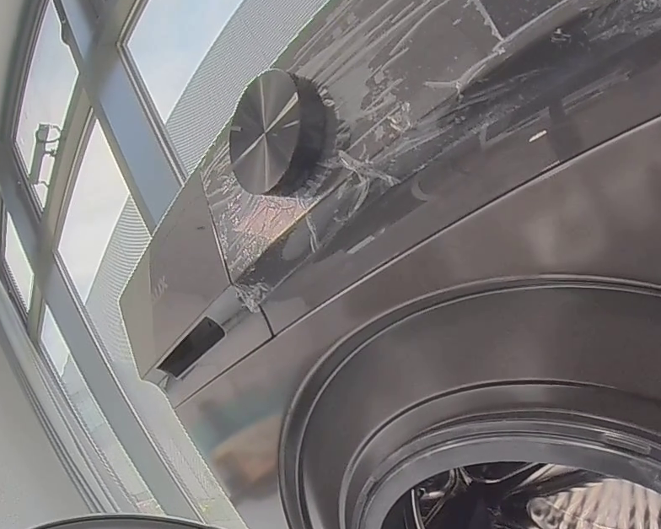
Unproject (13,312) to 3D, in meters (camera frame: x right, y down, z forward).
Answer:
(-2.648, 0.218, 3.360)

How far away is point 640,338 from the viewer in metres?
0.143

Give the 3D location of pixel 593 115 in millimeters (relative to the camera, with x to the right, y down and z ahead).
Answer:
(86, -56, 138)

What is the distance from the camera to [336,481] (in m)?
0.287

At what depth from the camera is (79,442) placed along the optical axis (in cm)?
324.2

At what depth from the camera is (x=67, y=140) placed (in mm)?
1992

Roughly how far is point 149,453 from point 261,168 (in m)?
2.783

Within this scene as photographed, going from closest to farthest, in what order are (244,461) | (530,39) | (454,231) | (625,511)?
1. (530,39)
2. (454,231)
3. (244,461)
4. (625,511)

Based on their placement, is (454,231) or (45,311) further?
(45,311)

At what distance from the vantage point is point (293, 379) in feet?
0.905

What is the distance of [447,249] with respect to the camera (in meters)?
0.186

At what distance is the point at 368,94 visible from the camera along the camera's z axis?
0.192m

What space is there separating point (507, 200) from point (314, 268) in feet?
0.349

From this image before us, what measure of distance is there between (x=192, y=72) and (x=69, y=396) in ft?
10.008

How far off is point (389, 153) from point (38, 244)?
310.4 cm

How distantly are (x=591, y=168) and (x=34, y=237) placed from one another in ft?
10.426

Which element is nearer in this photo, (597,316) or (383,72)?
(597,316)

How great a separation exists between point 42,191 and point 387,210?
2.736 meters

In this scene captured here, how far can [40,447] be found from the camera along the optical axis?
10.251ft

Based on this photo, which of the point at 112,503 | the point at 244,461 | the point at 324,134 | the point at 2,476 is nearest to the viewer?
the point at 324,134

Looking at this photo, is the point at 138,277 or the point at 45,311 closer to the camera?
the point at 138,277

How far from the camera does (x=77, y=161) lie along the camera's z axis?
6.628ft

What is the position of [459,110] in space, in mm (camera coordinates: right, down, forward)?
(46, -59, 165)
